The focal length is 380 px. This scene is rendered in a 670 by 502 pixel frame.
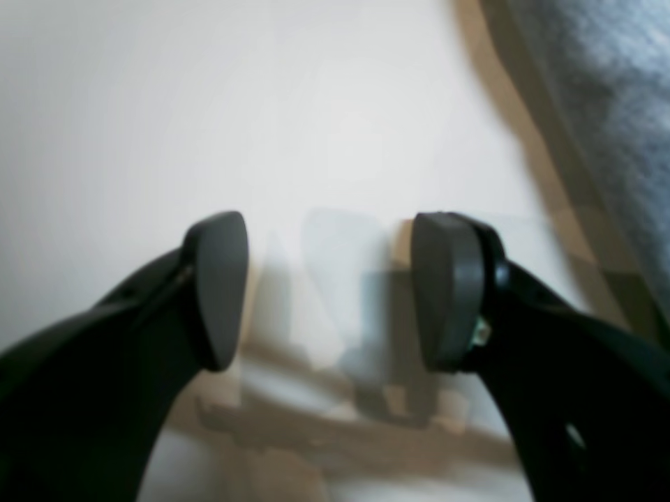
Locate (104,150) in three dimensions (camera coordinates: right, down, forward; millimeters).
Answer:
(-108, -47, 178)

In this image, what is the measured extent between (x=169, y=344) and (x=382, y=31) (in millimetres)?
103

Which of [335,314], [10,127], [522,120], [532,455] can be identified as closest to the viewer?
[532,455]

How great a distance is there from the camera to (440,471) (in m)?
0.145

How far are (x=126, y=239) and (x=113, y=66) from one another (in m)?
0.078

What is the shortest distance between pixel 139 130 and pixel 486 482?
199mm

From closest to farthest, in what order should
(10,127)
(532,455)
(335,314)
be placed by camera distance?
1. (532,455)
2. (335,314)
3. (10,127)

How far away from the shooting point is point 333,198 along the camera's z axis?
5.29 inches

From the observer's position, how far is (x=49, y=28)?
17.4cm

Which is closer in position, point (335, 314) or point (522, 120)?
point (522, 120)

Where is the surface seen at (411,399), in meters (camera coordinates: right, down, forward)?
(0.029, 0.056, 0.142)

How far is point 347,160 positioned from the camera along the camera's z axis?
0.422ft

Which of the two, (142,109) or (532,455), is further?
(142,109)

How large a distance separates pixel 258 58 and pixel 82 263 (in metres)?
0.154

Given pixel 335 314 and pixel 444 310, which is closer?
pixel 444 310

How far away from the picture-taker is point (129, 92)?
0.163m

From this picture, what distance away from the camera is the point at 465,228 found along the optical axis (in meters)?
0.080

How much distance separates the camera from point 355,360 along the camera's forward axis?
0.149m

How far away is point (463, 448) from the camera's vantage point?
138 mm

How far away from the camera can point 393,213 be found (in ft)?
0.414

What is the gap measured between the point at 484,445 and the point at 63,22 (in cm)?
24.7

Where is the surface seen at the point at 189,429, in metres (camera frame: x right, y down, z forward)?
(-0.081, 0.099, 0.209)

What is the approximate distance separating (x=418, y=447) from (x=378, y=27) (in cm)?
14.8
